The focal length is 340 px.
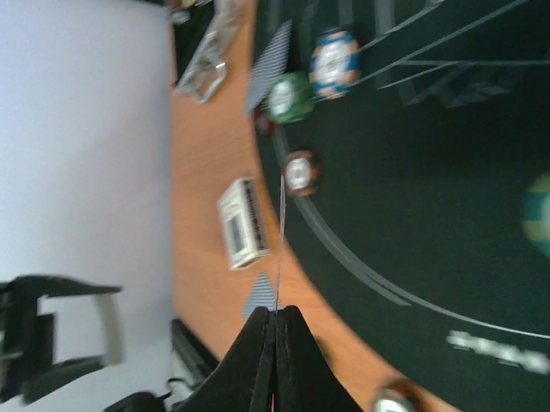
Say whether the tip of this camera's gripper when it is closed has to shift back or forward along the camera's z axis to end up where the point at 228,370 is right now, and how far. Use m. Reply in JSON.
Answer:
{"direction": "back", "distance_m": 0.035}

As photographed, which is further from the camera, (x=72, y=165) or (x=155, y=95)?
(x=155, y=95)

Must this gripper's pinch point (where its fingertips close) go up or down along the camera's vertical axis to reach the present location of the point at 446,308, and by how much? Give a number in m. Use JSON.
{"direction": "down", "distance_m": 0.022}

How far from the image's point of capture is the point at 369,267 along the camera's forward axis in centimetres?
23.0

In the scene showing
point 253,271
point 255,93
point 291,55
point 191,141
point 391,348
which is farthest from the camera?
point 191,141

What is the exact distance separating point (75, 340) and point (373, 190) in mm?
704

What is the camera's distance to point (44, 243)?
0.640 meters

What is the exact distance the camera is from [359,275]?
0.239m

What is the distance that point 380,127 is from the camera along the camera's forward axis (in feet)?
0.716

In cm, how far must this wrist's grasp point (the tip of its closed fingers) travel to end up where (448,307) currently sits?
12.8

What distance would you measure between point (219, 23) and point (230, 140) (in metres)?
0.135

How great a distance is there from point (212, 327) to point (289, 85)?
1.266 feet

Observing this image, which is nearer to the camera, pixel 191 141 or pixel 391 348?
pixel 391 348

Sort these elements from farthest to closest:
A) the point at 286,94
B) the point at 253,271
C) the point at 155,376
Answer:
the point at 155,376 > the point at 253,271 > the point at 286,94

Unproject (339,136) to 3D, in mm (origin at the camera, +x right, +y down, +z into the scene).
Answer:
(48, -52, 253)

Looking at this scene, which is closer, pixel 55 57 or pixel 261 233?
pixel 261 233

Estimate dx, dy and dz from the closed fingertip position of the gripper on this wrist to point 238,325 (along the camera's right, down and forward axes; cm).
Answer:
(-4.8, 11.9, 33.3)

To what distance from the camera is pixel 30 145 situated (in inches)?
24.72

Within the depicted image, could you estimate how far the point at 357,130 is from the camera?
23.6cm

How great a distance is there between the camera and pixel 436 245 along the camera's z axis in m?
0.186

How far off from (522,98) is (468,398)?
15.0 cm

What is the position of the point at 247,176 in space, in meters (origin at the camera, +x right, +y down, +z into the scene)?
(-0.033, -0.034, 0.394)

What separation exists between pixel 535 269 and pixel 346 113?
15.1cm

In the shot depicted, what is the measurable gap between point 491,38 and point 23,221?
0.748m

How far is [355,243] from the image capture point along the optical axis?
0.791 feet

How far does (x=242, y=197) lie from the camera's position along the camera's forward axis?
1.188ft

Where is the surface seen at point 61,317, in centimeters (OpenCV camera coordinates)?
(-42.2, 22.0, 65.7)
